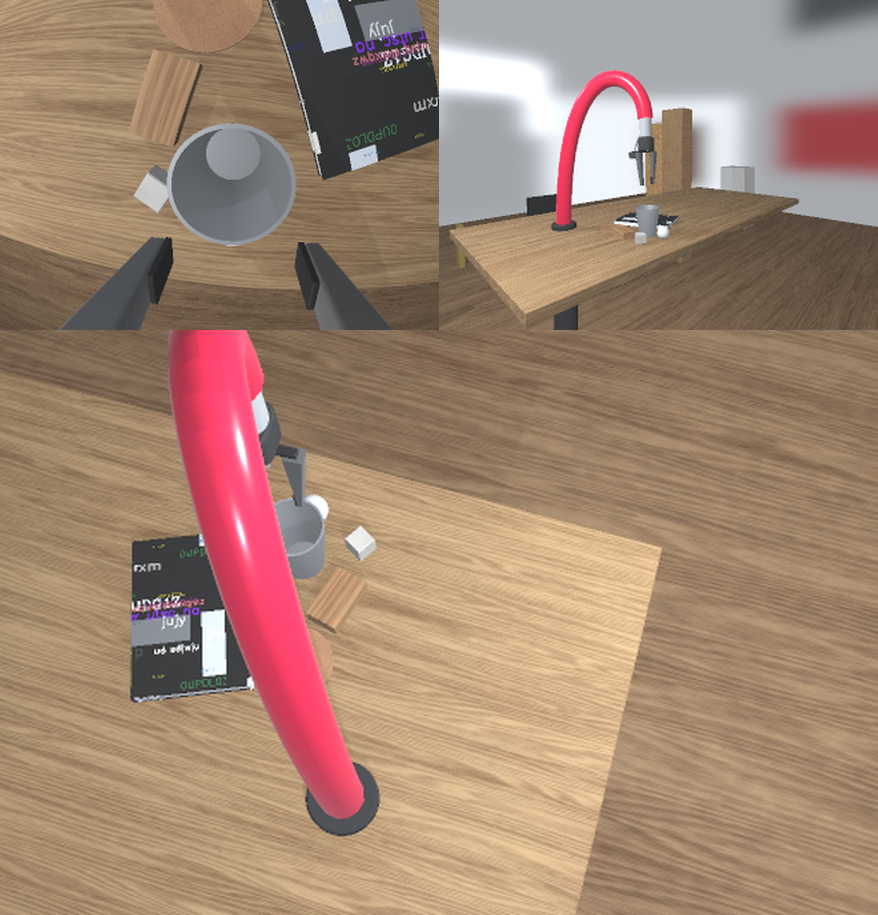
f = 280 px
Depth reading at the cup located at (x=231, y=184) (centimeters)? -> The camera is 26.7 centimetres from the cup located at (x=231, y=184).
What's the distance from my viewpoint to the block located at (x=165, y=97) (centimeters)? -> 23.9 centimetres, roughly.
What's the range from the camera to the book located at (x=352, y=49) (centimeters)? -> Close to 22.3 centimetres.
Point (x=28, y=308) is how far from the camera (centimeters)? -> 157.2 centimetres or so.
